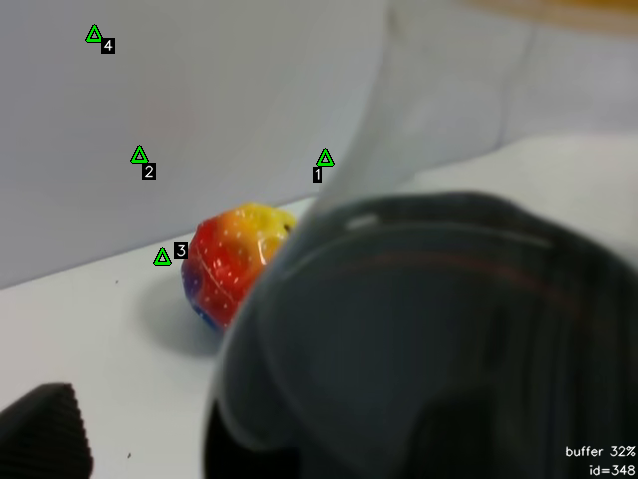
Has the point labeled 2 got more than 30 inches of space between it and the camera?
No.
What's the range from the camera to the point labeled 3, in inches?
13.2 inches.
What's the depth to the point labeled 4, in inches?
11.1 inches.
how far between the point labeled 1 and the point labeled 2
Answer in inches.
4.9 inches.
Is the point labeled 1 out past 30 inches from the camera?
No.
